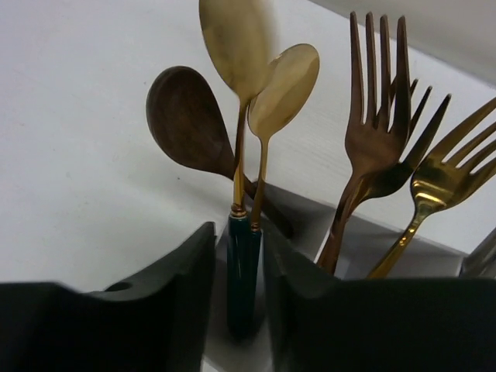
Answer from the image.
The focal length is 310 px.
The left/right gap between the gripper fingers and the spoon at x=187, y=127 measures 1.9 cm left.
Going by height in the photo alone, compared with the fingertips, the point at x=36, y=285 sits lower.
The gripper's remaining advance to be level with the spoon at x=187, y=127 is 1.4 cm.
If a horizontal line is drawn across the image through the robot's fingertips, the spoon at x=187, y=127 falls above it.
